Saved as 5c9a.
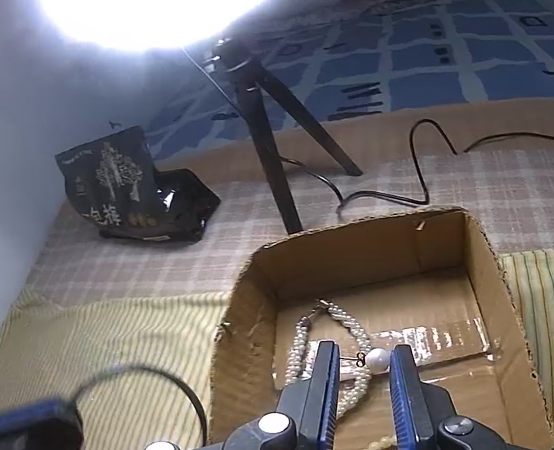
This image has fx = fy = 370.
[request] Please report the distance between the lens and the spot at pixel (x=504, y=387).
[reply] 17.7cm
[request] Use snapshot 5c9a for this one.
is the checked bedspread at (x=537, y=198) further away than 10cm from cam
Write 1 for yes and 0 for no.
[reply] 1
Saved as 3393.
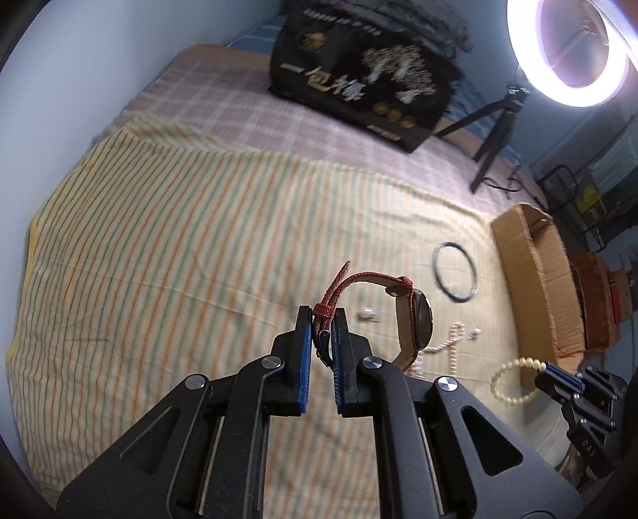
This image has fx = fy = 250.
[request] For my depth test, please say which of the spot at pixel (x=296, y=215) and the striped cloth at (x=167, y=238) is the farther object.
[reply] the spot at pixel (x=296, y=215)
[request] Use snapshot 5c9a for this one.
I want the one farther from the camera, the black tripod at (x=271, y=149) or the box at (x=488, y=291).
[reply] the black tripod
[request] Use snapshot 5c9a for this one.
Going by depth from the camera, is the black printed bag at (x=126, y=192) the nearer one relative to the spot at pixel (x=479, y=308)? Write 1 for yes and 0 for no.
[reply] 0
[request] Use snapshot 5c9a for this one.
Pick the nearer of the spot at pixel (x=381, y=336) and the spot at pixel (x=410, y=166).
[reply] the spot at pixel (x=381, y=336)
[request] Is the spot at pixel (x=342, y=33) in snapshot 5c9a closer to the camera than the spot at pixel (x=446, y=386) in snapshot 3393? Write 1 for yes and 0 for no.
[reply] 0
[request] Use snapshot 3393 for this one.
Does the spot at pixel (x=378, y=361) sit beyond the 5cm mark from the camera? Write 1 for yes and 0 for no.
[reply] 1
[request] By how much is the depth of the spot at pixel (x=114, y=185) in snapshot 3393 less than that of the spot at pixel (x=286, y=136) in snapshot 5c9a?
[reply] 34.1cm
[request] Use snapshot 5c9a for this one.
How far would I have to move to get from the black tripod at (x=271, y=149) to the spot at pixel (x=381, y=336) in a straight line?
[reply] 18.5cm
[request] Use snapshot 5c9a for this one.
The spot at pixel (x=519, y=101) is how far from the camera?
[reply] 38.4cm
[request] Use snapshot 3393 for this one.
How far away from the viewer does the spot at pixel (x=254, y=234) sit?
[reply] 19.5cm
